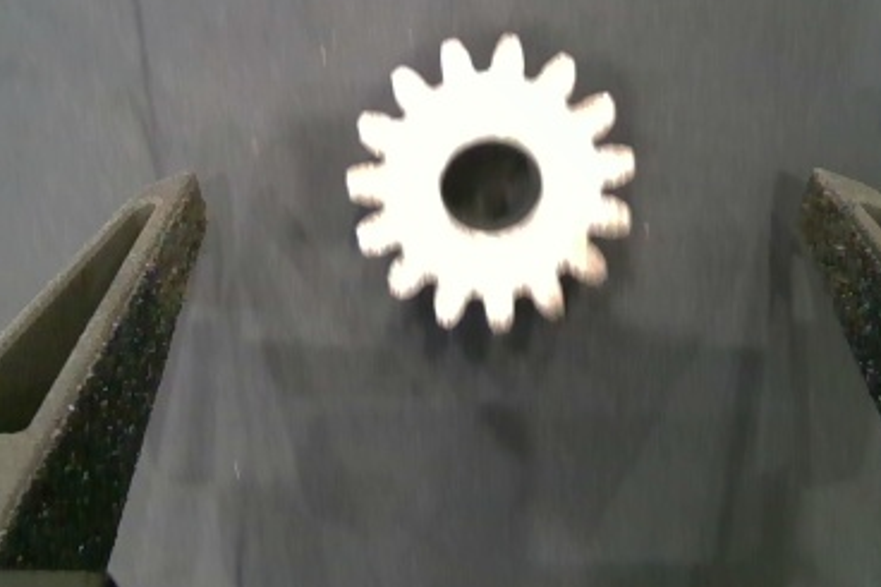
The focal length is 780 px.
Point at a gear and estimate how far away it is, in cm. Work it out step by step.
Position in the image: (491, 135)
Edges: (480, 299), (501, 38)
Span in the image = √((501 − 480)² + (299 − 38)²) = 262 px
True span ≈ 4.0 cm
Distance from the camera = focal length × true span ÷ span in the image = 780 × 4.0 ÷ 262 = 11.9 cm
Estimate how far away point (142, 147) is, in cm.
13.9
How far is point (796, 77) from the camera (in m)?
0.132
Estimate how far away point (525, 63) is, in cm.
13.3
